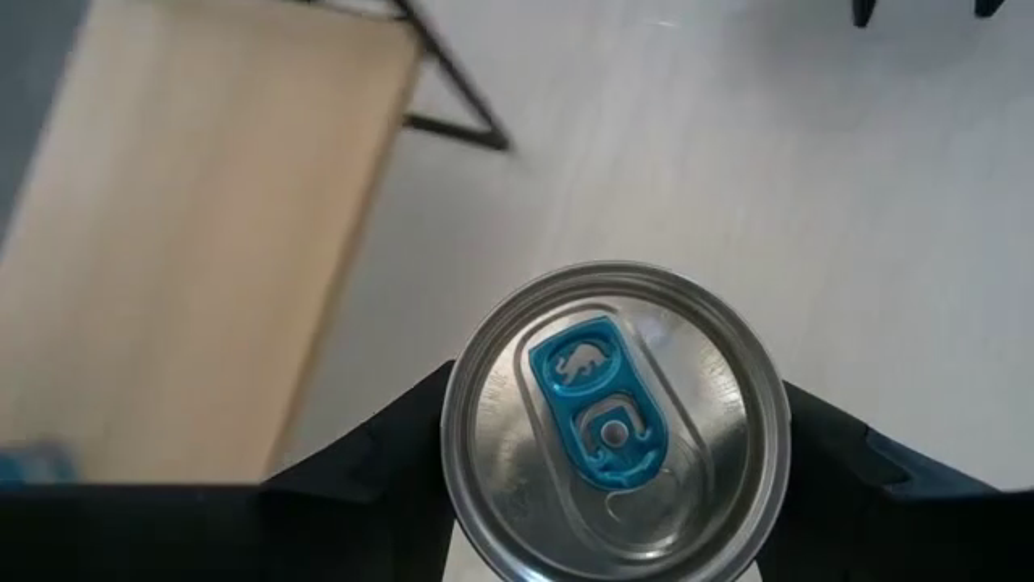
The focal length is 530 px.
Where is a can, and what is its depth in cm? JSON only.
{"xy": [616, 414], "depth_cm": 7.8}
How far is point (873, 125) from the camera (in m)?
0.331
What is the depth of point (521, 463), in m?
0.078
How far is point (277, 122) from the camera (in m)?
0.256
